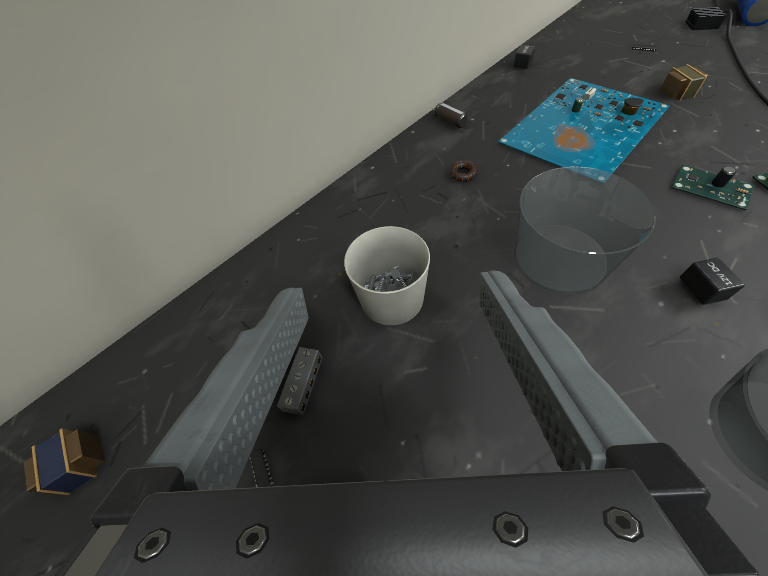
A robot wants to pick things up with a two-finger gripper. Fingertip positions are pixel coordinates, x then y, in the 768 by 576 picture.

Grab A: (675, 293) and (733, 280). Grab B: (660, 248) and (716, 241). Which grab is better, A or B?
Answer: A

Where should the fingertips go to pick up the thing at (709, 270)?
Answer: [[657, 255], [762, 317]]

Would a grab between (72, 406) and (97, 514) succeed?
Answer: Yes

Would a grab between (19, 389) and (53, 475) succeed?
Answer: No

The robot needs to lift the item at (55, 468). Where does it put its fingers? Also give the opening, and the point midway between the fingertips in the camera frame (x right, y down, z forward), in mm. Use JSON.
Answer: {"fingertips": [[24, 493], [117, 434]], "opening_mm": 51, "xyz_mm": [-178, 100, 206]}

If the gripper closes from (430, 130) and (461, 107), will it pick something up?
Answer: Yes

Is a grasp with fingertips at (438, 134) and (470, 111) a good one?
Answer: Yes

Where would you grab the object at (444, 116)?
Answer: [[434, 130], [462, 109]]

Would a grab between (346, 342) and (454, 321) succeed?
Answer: No

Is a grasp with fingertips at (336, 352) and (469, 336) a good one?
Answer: No

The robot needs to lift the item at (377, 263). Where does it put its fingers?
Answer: [[335, 293], [445, 278]]

